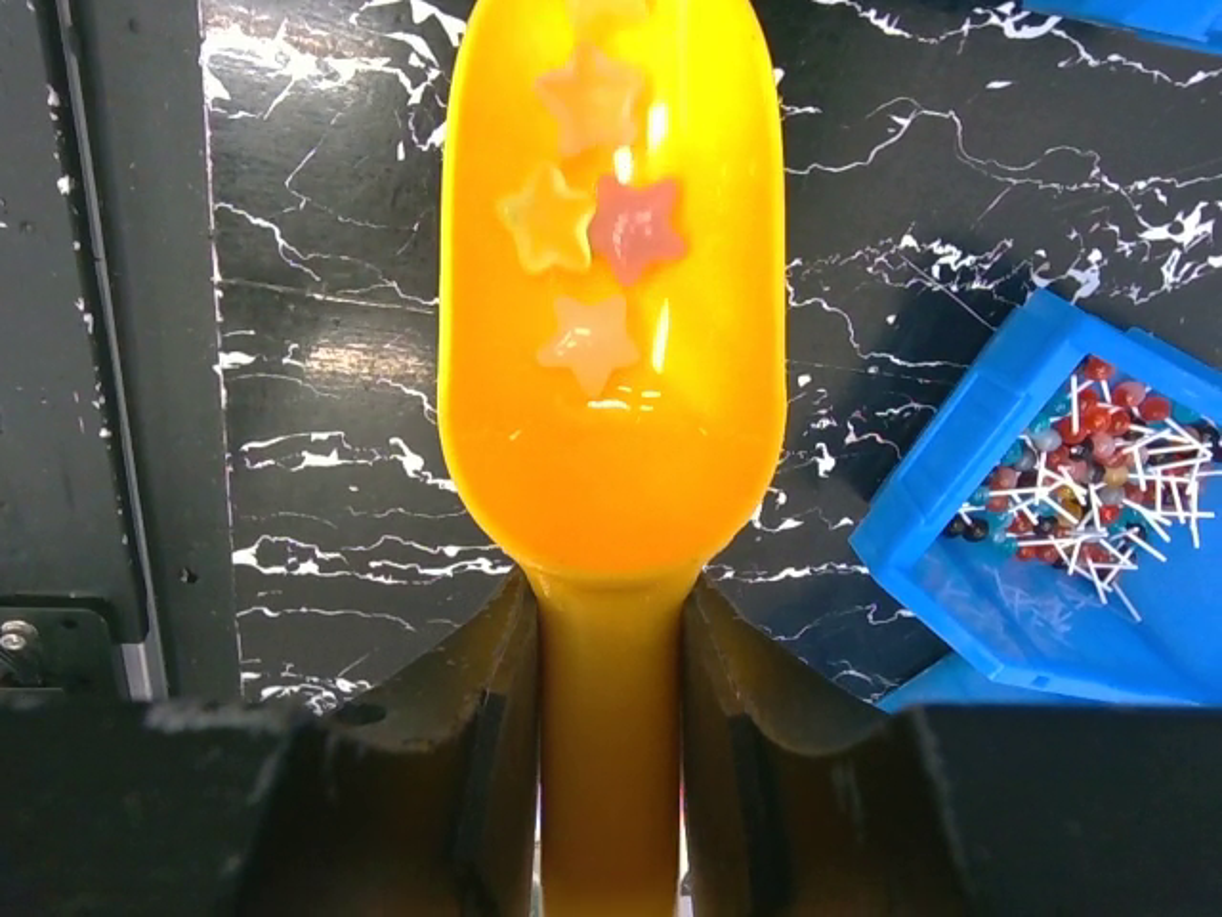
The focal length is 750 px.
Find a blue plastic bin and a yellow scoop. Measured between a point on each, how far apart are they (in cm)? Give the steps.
Blue plastic bin: pixel (1033, 625), depth ≈ 38.7 cm
Yellow scoop: pixel (613, 190), depth ≈ 11.4 cm
Offset in the image plane ≈ 25.1 cm
Depth offset = 38.7 - 11.4 = 27.3 cm
Straight-line distance = √(offset in the image plane² + depth offset²) = √(25.1² + 27.3²) = 37.1 cm
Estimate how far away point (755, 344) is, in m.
0.116
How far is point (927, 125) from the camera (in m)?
0.301
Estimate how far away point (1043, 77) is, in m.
0.299
